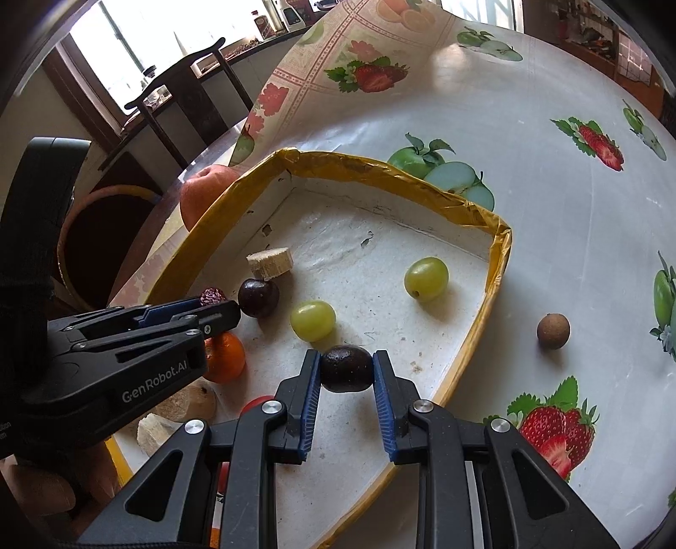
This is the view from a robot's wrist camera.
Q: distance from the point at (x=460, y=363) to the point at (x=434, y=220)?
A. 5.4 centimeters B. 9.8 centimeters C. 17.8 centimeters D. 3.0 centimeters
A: B. 9.8 centimeters
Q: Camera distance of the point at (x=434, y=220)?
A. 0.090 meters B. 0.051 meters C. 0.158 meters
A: C. 0.158 meters
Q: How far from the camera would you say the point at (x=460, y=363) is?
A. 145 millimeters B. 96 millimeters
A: B. 96 millimeters
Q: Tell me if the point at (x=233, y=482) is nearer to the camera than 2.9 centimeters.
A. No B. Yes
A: A. No
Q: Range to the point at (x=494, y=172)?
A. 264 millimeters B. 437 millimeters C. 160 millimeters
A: C. 160 millimeters
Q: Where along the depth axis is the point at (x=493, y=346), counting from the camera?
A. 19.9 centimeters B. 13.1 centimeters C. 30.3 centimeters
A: B. 13.1 centimeters
